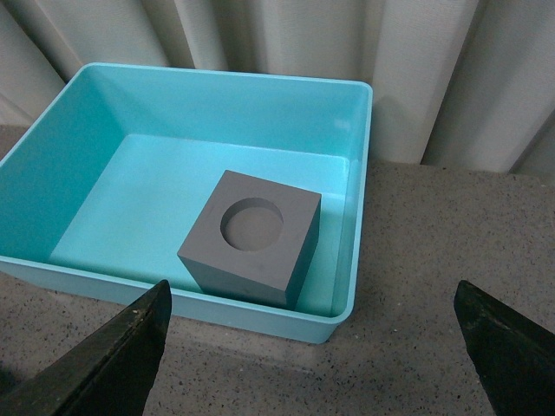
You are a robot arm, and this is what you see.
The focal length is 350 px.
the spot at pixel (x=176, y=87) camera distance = 38.9 cm.
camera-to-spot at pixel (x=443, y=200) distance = 37.6 cm.
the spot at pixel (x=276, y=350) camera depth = 29.8 cm.
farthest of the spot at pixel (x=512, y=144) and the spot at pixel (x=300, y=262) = The spot at pixel (x=512, y=144).
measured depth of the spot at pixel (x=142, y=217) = 38.6 cm.
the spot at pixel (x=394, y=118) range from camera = 36.8 cm.
